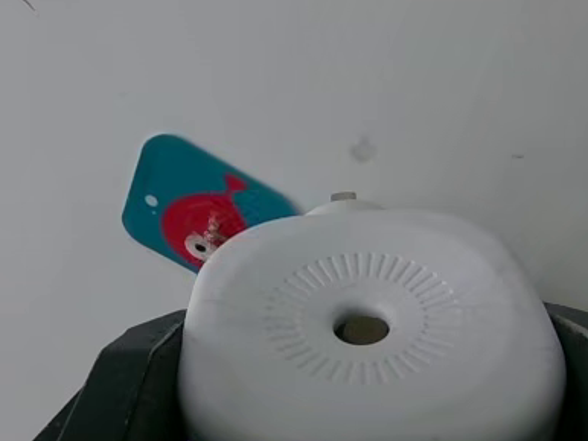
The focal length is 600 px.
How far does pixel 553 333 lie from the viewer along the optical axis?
8.3 centimetres

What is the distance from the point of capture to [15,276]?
0.350m

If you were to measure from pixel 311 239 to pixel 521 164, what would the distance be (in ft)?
0.552

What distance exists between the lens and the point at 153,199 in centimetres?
29.4

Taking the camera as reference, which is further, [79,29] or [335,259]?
[79,29]

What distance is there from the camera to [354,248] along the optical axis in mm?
101

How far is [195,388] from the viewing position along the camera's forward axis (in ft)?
0.254

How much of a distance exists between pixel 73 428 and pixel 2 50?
0.862 ft

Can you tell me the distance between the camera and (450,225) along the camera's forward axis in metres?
0.105

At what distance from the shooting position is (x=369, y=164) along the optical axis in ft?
0.859

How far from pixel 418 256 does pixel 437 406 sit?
3.1cm

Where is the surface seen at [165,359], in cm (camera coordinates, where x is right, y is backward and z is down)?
(-1.7, -7.9, 1.9)

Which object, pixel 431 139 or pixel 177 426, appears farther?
pixel 431 139

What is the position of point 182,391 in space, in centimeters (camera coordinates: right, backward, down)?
(-1.5, -7.9, 2.3)

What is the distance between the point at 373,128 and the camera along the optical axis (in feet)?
0.828

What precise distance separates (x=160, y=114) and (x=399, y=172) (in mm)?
110

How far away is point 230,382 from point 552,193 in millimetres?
207

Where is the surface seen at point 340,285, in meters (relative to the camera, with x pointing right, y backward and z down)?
(0.007, -0.094, 0.010)

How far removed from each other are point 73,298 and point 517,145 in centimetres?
25.6

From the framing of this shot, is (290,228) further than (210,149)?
No

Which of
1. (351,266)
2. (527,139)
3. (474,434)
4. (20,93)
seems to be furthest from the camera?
(20,93)

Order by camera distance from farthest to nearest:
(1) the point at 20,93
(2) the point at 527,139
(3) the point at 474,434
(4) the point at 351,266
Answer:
1. (1) the point at 20,93
2. (2) the point at 527,139
3. (4) the point at 351,266
4. (3) the point at 474,434

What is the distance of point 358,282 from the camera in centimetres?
9.5
